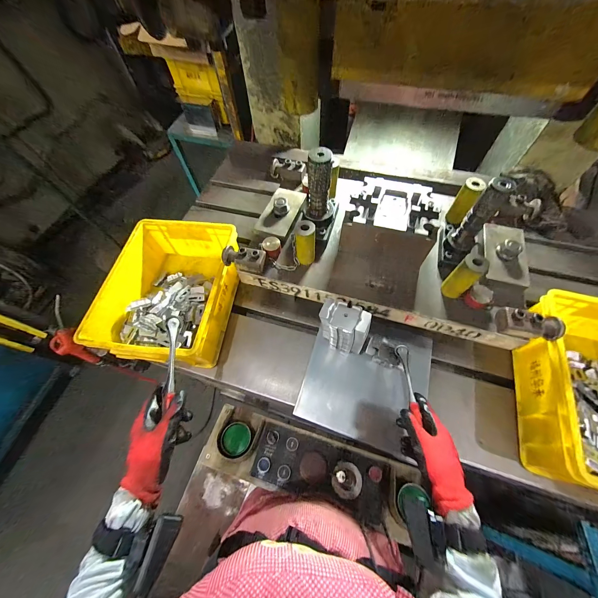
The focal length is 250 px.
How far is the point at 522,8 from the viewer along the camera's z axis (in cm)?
18.9

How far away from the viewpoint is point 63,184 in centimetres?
186.5

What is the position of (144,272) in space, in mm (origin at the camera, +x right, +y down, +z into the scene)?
(-410, -70, 669)

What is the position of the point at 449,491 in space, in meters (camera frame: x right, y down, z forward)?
(0.208, 0.265, 0.348)

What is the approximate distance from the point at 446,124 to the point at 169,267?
121.3 cm

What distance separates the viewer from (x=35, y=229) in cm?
180.8

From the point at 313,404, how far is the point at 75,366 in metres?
1.83

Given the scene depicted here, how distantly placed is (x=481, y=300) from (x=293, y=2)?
0.50 metres

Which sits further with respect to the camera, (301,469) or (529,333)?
(301,469)

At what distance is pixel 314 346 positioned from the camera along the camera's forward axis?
1.985 feet

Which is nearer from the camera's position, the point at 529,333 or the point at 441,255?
the point at 529,333

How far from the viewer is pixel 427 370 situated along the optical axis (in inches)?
22.66

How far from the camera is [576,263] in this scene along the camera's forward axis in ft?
2.54

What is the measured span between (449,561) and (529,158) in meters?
0.97

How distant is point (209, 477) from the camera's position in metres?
1.21

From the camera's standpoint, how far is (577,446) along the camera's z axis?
1.274ft

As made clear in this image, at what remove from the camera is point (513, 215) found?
0.59 meters

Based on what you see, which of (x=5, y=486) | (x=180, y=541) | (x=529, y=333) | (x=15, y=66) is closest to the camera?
(x=529, y=333)

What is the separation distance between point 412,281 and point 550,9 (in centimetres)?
39.7

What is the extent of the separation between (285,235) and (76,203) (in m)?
2.32

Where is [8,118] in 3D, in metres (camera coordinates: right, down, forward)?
(-1.664, -1.031, 1.447)

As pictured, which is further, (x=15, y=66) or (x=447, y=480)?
(x=15, y=66)

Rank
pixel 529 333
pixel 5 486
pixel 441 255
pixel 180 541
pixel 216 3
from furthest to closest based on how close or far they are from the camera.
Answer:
pixel 5 486, pixel 180 541, pixel 441 255, pixel 529 333, pixel 216 3
